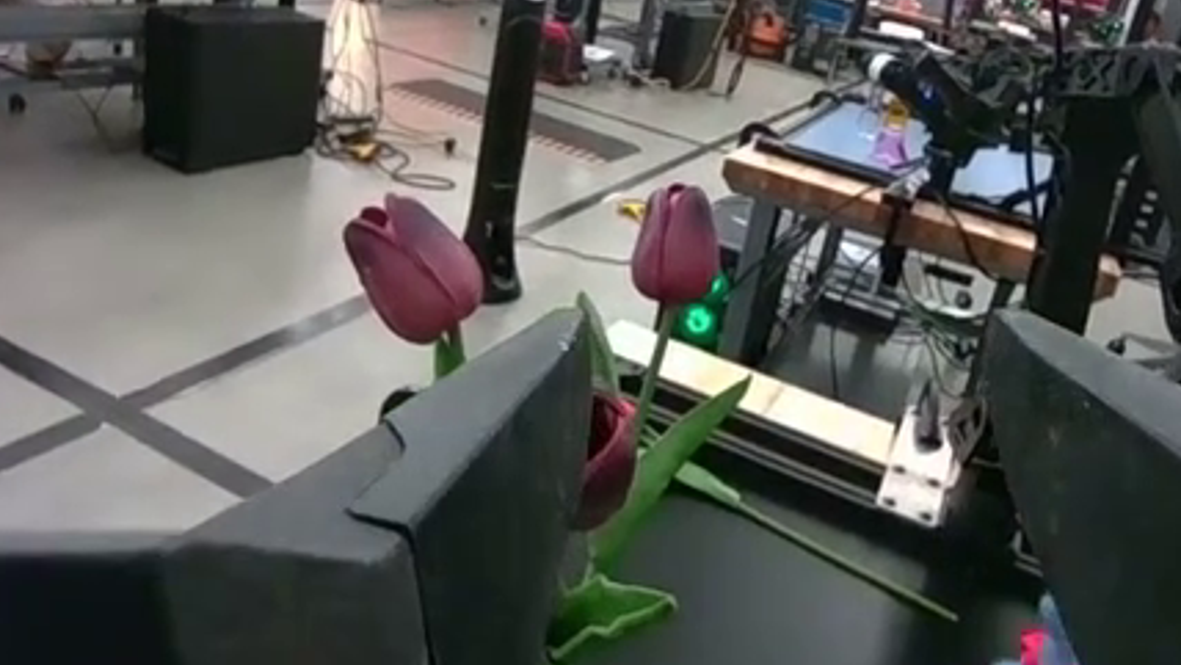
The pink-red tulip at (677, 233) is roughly 3.0 cm across.
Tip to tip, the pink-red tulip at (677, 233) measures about 4.5 cm.
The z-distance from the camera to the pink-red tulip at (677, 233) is 33.5 cm.
